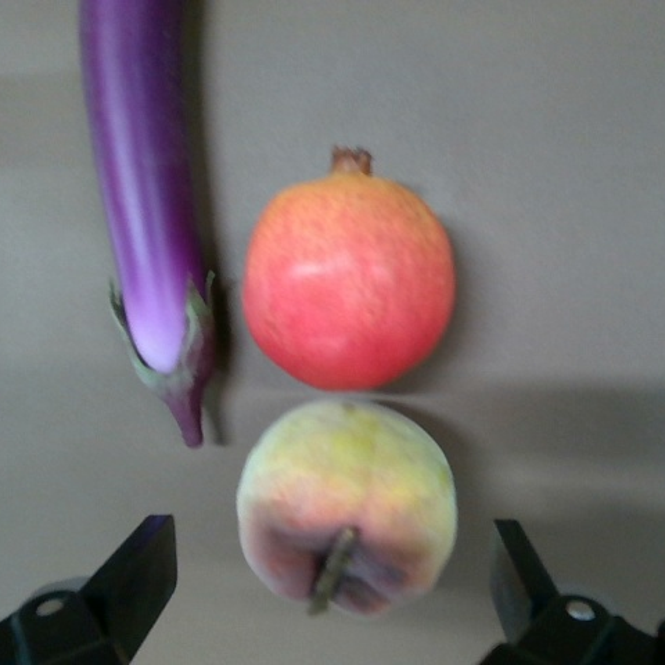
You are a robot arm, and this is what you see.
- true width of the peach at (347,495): 0.077 m
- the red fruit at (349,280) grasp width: 0.075 m
